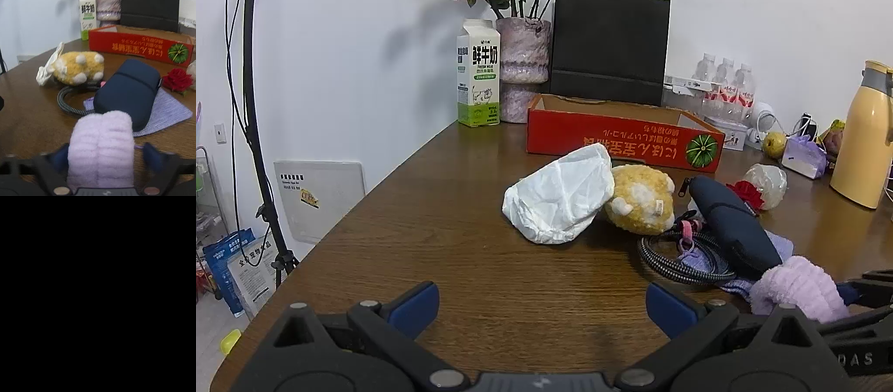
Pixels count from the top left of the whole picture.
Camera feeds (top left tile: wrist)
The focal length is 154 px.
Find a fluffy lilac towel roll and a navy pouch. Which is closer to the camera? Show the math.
Fluffy lilac towel roll: at (101, 146), depth ≈ 11.6 cm
Navy pouch: at (128, 91), depth ≈ 19.4 cm
Depths: 11.6 < 19.4
Answer: fluffy lilac towel roll
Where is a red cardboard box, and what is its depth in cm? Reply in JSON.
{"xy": [140, 48], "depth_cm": 41.1}
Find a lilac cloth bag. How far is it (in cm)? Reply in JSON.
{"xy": [167, 110], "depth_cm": 21.6}
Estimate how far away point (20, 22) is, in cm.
92.6
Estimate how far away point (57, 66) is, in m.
0.22
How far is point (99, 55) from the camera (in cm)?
26.1
